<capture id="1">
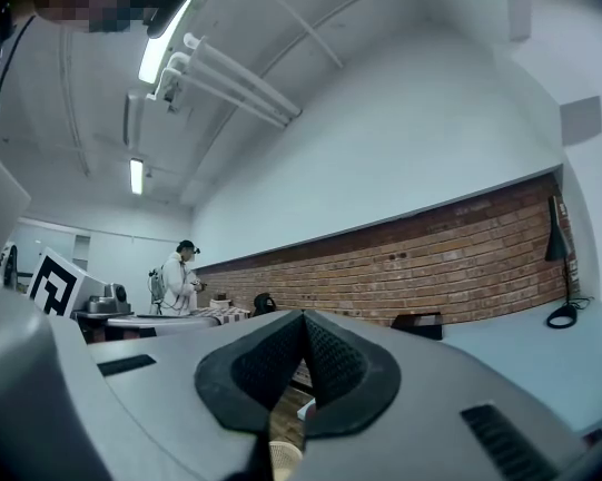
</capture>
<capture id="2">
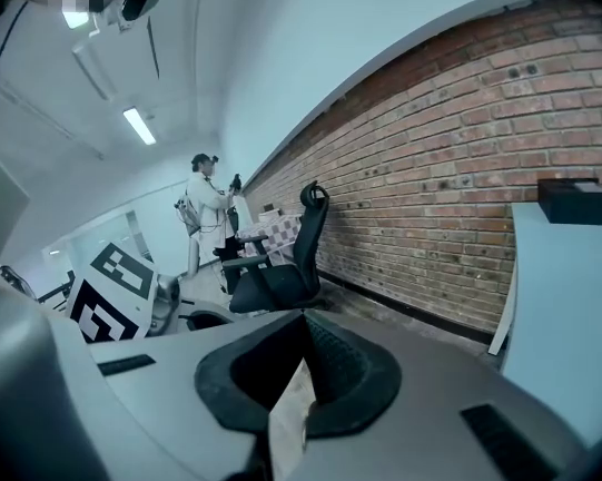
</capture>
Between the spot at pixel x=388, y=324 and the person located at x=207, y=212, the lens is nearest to the spot at pixel x=388, y=324.
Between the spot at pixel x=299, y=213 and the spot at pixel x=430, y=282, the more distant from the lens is the spot at pixel x=299, y=213.
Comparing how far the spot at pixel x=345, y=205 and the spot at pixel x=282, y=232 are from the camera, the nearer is the spot at pixel x=345, y=205.
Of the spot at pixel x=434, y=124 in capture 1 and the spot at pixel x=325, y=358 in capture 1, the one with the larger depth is the spot at pixel x=434, y=124 in capture 1.
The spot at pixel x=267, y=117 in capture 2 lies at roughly 126.7cm from the camera.
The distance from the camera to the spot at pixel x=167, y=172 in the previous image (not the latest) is 259.0cm.
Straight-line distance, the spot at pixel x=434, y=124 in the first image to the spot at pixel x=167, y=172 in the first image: 394.3cm.
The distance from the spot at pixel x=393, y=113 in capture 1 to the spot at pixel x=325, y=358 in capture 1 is 135.5cm.
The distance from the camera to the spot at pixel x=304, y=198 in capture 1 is 136.3cm.
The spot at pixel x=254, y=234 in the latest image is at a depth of 149.1cm.
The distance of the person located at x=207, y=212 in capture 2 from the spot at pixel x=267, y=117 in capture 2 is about 104.2cm.
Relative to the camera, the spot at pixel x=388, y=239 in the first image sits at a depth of 101.7cm.
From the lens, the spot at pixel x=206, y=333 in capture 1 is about 6.8cm away.
